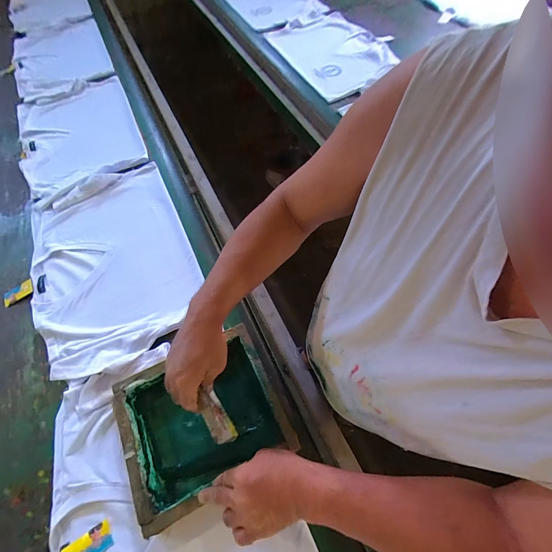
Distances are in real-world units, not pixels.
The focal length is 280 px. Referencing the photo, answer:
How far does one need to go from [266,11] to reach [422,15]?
64.5 centimetres

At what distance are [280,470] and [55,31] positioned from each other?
5.993 feet

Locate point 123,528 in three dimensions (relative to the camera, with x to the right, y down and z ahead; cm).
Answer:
(-24.4, 40.5, 44.5)

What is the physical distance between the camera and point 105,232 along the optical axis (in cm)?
70.1

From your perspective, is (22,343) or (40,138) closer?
(22,343)

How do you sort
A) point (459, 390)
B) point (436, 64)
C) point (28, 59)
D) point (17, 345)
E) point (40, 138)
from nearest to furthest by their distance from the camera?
point (436, 64) < point (459, 390) < point (17, 345) < point (40, 138) < point (28, 59)

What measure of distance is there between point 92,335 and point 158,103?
870mm

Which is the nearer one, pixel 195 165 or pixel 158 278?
pixel 158 278

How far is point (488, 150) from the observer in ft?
0.666

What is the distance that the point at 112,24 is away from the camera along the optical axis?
125.6 cm

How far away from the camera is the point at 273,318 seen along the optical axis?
618mm

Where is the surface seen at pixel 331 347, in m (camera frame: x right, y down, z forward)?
(0.082, 0.106, 0.408)

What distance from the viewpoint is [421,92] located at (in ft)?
0.760

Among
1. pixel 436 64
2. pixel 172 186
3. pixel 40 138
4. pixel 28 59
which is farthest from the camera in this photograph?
pixel 28 59

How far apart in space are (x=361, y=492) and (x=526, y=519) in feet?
0.518

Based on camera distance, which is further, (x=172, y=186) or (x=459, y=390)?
(x=172, y=186)

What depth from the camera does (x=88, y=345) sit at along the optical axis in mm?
566

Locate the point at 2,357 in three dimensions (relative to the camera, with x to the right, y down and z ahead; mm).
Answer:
(-569, 170, 575)

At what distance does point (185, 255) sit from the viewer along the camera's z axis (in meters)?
0.677

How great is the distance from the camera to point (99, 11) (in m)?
1.280

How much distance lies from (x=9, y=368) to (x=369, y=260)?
0.729 metres

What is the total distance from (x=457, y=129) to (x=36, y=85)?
4.712ft

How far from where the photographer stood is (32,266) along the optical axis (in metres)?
0.658
